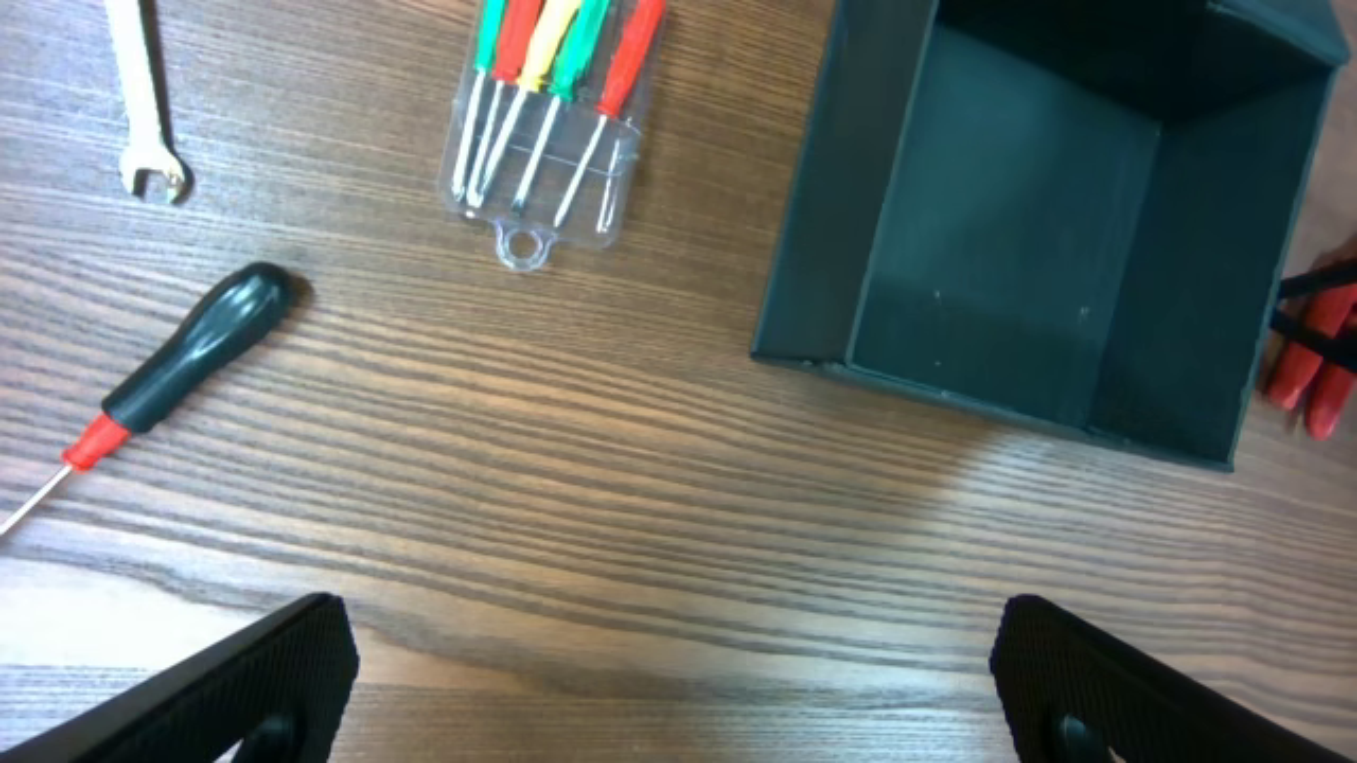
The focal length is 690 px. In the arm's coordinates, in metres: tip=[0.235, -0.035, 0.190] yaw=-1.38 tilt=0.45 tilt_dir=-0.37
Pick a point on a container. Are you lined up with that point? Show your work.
Container: at (1048, 187)
Going straight down, the gripper lands at: (555, 425)
Offset right in the image ≈ 0.246 m
Offset up in the image ≈ 0.115 m
Image right, in the arm's axes = (cos(yaw), sin(yaw)) = (cos(-1.38), sin(-1.38)) = (0.190, -0.982)
Image up, in the arm's axes = (-sin(yaw), cos(yaw)) = (0.982, 0.190)
Move = offset right · image right + offset up · image up = 0.246 · (0.190, -0.982) + 0.115 · (0.982, 0.190) = (0.160, -0.220) m
Target = tip + move = (0.235, -0.035) + (0.160, -0.220) = (0.395, -0.255) m
Length of the move = √(0.160² + (-0.220)²) = 0.272 m
Lined up (within 0.02 m)? 0.272 ≥ 0.02, so no
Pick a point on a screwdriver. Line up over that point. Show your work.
Screwdriver: at (238, 314)
Going straight down, the gripper lands at: (555, 425)
Offset right in the image ≈ -0.113 m
Offset up in the image ≈ 0.045 m
Image right, in the arm's axes = (cos(yaw), sin(yaw)) = (cos(-1.38), sin(-1.38)) = (0.190, -0.982)
Image up, in the arm's axes = (-sin(yaw), cos(yaw)) = (0.982, 0.190)
Move = offset right · image right + offset up · image up = -0.113 · (0.190, -0.982) + 0.045 · (0.982, 0.190) = (0.023, 0.120) m
Target = tip + move = (0.235, -0.035) + (0.023, 0.120) = (0.258, 0.085) m
Length of the move = √(0.023² + 0.120²) = 0.122 m
Lined up before moving (within 0.02 m)? 0.122 ≥ 0.02, so no
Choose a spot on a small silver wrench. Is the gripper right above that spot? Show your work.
Small silver wrench: at (149, 157)
Going straight down, the gripper lands at: (555, 425)
Offset right in the image ≈ -0.144 m
Offset up in the image ≈ 0.101 m
Image right, in the arm's axes = (cos(yaw), sin(yaw)) = (cos(-1.38), sin(-1.38)) = (0.190, -0.982)
Image up, in the arm's axes = (-sin(yaw), cos(yaw)) = (0.982, 0.190)
Move = offset right · image right + offset up · image up = -0.144 · (0.190, -0.982) + 0.101 · (0.982, 0.190) = (0.072, 0.161) m
Target = tip + move = (0.235, -0.035) + (0.072, 0.161) = (0.307, 0.126) m
Length of the move = √(0.072² + 0.161²) = 0.176 m
Lined up (within 0.02 m)? 0.176 ≥ 0.02, so no
